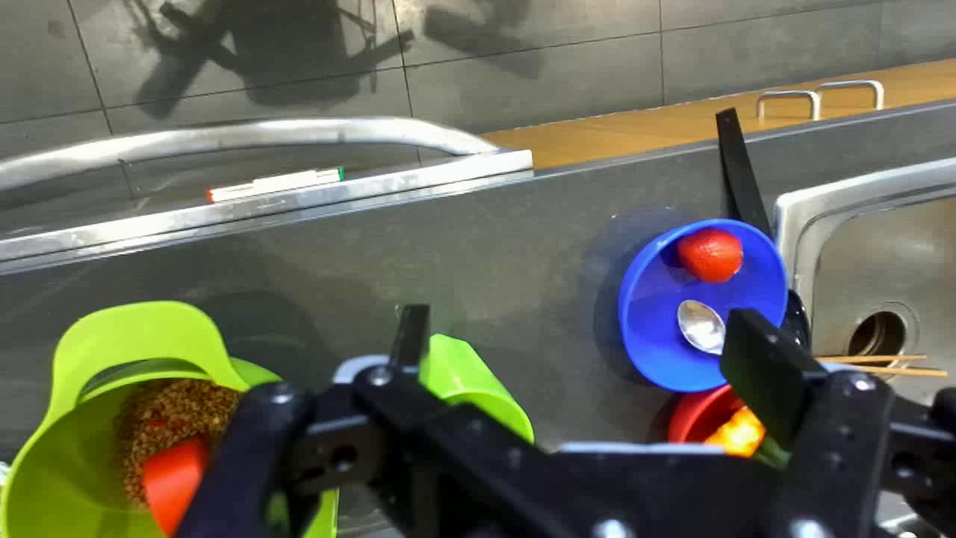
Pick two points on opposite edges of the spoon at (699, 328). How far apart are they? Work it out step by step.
Physical size ≈ 3.7 cm
Edges: (695, 347), (706, 304)
Size in pixels = √((706 − 695)² + (347 − 304)²) = 44 px
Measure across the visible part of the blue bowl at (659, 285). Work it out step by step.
Physical size ≈ 13.8 cm
Edges: (636, 367), (761, 232)
Size in pixels = √((761 − 636)² + (367 − 232)²) = 184 px
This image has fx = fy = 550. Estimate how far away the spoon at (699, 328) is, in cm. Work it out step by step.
Depth = focal length × physical size / size in pixels = 550 × 3.7 / 44 = 46.2 cm
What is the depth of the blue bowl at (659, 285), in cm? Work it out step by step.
Depth = focal length × physical size / size in pixels = 550 × 13.8 / 184 = 41.2 cm
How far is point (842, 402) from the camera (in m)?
0.10
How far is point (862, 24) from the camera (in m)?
1.42
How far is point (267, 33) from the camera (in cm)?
110.6
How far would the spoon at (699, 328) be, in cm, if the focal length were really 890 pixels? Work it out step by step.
Depth = focal length × physical size / size in pixels = 890 × 3.7 / 44 = 74.8 cm
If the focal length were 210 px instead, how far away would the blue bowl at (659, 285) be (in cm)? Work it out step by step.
Depth = focal length × physical size / size in pixels = 210 × 13.8 / 184 = 15.8 cm
